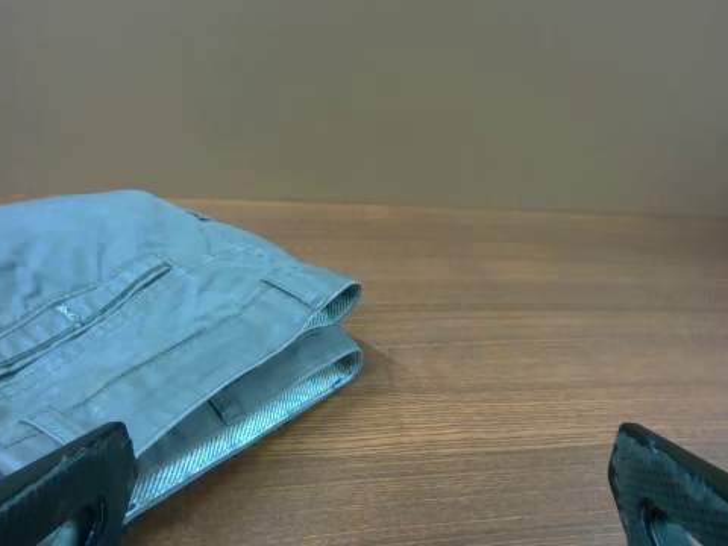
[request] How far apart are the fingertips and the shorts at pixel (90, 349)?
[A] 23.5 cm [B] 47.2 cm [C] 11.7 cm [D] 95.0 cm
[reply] A
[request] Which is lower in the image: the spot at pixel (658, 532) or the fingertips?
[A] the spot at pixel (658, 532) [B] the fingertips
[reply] A
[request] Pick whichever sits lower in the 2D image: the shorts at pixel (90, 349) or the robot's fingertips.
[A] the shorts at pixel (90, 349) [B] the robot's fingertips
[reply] B
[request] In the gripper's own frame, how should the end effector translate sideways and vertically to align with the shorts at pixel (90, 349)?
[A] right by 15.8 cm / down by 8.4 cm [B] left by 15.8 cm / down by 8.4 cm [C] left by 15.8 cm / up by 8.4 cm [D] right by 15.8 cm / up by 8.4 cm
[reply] B
